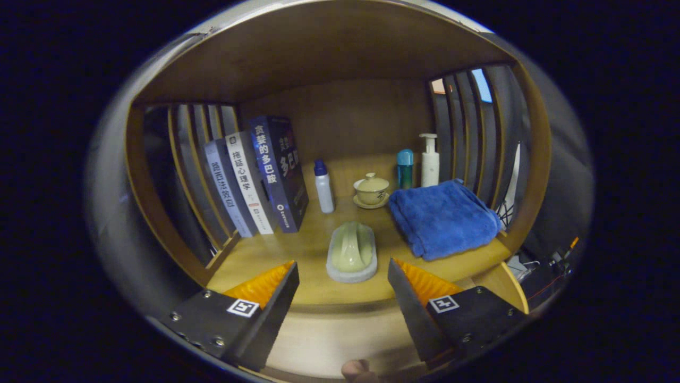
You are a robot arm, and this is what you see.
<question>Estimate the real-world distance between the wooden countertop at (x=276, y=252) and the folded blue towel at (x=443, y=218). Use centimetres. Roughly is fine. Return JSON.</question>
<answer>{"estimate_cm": 30}</answer>
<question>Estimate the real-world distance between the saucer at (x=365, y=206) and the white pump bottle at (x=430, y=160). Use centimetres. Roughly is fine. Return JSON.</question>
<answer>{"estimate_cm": 20}</answer>
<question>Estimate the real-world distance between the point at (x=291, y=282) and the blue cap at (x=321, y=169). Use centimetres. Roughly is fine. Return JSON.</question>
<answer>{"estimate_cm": 29}</answer>
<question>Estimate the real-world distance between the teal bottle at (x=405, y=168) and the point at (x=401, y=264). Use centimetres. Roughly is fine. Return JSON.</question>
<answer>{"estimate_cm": 28}</answer>
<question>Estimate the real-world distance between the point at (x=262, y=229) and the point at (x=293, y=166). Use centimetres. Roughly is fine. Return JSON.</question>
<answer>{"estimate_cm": 18}</answer>
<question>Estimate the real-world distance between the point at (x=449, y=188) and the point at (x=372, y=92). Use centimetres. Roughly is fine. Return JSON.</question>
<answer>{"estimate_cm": 32}</answer>
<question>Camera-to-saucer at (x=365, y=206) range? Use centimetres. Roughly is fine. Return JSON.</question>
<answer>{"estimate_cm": 39}</answer>
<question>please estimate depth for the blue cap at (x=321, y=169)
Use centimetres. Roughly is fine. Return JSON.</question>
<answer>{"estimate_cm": 37}</answer>
